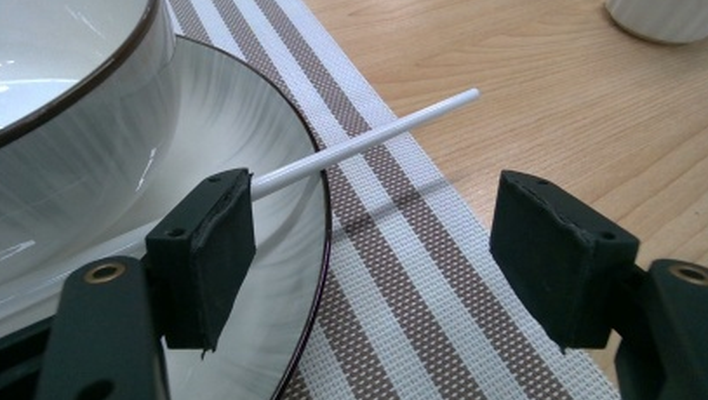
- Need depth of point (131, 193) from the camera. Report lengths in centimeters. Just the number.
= 9.4
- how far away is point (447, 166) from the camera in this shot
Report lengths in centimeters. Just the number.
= 15.8
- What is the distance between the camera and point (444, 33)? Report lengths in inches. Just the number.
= 8.3
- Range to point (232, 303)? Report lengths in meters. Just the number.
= 0.081
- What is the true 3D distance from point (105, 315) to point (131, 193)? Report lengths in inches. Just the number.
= 1.8
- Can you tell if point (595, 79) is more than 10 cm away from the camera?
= yep
